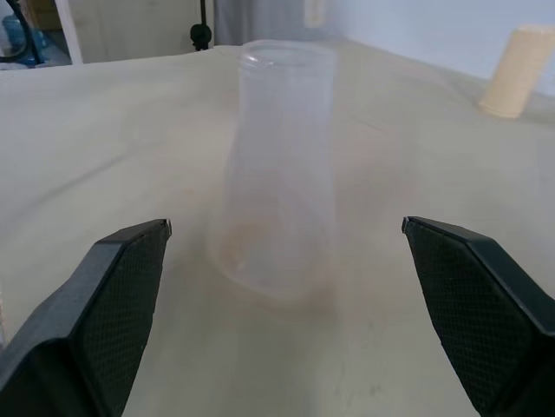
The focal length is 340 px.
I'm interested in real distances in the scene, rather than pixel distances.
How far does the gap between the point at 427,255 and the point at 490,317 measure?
26mm

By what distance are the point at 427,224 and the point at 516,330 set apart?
3.7 centimetres

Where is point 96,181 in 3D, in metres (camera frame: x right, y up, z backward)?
(-0.155, 0.024, -0.299)

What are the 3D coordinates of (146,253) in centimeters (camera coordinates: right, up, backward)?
(-3.1, -1.1, -8.3)

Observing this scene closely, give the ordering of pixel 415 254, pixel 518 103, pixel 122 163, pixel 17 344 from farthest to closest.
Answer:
pixel 518 103, pixel 122 163, pixel 415 254, pixel 17 344

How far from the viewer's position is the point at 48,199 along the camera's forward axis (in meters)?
0.28

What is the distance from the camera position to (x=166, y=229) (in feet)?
0.34

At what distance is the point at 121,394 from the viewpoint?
6.8 cm

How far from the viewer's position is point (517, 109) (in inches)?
19.09

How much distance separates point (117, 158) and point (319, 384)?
0.28 metres

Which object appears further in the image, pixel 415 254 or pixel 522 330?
pixel 415 254

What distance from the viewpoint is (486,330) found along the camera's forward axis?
0.07 m

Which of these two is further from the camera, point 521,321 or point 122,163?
point 122,163

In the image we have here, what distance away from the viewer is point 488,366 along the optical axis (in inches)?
2.60

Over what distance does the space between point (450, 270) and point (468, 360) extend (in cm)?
1.9

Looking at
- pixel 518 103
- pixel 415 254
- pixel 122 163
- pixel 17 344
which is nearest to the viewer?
pixel 17 344

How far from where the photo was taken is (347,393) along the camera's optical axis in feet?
0.50

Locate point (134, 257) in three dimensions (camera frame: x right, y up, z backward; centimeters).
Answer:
(-3.1, -1.1, -7.6)

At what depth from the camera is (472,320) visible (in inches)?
2.78

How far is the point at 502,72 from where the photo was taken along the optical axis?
0.48 metres

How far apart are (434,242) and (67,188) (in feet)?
0.97

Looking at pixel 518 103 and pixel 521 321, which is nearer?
pixel 521 321

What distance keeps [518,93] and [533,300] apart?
54.2 centimetres
